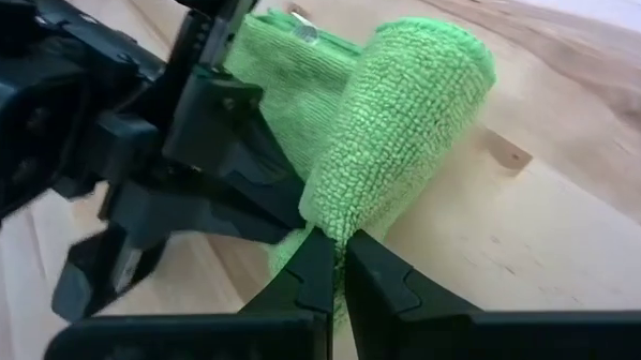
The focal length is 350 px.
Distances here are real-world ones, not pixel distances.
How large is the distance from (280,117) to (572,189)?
0.399 ft

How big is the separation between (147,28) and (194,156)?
0.229 m

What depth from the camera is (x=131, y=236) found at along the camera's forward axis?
0.131 m

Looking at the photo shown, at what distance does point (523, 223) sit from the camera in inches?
4.87

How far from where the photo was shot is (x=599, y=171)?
0.387ft

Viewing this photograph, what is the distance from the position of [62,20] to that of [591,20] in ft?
0.653

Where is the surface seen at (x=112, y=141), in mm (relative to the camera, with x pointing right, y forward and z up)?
(-70, 114, 13)

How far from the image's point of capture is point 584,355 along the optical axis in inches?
1.44

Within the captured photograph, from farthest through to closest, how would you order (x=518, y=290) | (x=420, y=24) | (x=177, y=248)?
1. (x=177, y=248)
2. (x=518, y=290)
3. (x=420, y=24)

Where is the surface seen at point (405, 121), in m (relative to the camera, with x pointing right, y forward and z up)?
(0.023, 0.097, 0.016)

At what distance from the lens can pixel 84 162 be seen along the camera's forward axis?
0.395 ft

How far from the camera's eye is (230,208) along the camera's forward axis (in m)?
0.136

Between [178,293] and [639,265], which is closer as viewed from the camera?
[639,265]

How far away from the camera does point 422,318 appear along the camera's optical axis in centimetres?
5.6

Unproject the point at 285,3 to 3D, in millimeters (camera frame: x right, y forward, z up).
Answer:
(-22, 216, 110)

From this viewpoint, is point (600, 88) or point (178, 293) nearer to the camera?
point (600, 88)

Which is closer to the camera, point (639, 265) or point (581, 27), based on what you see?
point (639, 265)

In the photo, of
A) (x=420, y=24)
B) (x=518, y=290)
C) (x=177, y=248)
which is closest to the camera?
(x=420, y=24)

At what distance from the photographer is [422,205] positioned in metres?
0.142

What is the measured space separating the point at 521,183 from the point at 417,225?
40 millimetres

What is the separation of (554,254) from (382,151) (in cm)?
7.2

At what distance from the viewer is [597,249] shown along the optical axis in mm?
112

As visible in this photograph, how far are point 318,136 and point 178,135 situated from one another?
0.210 ft
